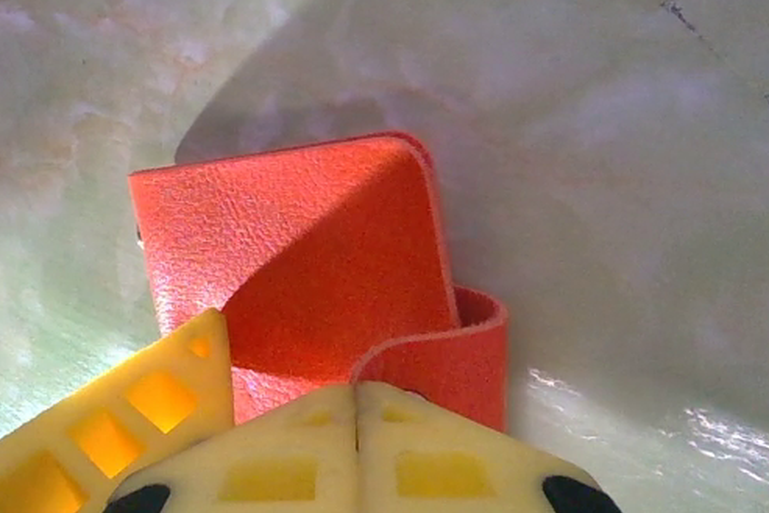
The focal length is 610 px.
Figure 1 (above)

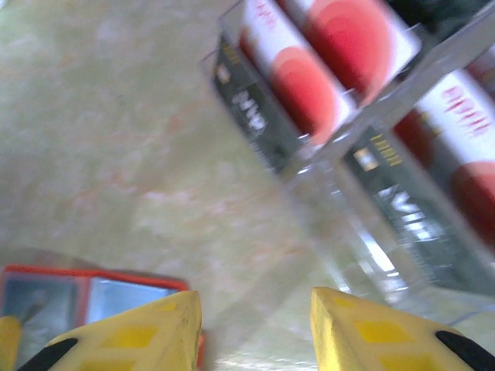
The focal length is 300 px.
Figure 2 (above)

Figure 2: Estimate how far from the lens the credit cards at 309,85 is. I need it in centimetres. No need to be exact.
15 cm
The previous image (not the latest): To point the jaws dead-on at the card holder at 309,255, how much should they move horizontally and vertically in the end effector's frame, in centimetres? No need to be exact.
left by 1 cm / up by 1 cm
